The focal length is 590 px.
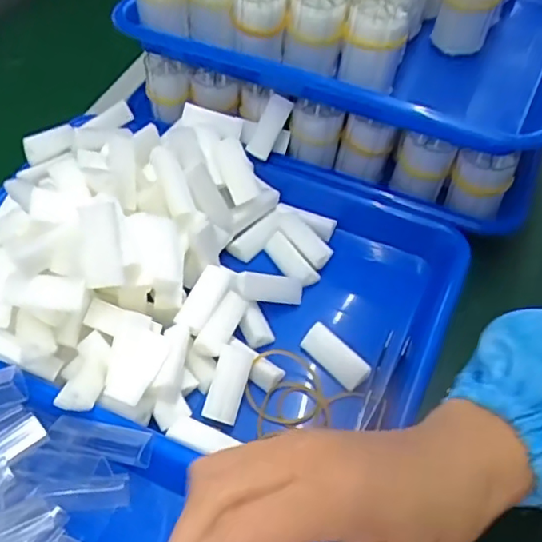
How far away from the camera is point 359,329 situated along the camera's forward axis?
1.290ft

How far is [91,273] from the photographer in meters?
0.32

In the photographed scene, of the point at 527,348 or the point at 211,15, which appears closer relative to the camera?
the point at 527,348

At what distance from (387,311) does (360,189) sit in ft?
0.33

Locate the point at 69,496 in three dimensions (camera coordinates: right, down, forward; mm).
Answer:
(-109, 121, 295)

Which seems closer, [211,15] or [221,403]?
[221,403]

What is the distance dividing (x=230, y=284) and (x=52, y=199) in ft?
0.39

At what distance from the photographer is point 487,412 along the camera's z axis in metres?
0.27

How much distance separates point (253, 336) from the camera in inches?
14.96

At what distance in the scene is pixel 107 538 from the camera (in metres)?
0.29

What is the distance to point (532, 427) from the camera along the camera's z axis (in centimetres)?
25.2

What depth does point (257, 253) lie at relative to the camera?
17.10 inches

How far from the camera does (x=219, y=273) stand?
37.8 cm

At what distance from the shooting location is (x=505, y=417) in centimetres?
25.9

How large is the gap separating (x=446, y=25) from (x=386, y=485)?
0.40 meters

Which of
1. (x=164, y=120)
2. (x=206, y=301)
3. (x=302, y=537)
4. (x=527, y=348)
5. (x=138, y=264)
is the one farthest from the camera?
(x=164, y=120)

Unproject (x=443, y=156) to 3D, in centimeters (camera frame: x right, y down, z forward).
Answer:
(12.0, -7.7, 44.2)

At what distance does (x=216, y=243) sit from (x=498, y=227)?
20.7cm

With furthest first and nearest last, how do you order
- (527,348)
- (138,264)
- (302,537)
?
(138,264) → (527,348) → (302,537)

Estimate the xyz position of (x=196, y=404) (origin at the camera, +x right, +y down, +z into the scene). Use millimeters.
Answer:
(-47, 83, 353)

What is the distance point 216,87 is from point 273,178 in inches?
3.38

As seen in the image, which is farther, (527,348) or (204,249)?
(204,249)

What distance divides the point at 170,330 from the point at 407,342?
15.3 cm
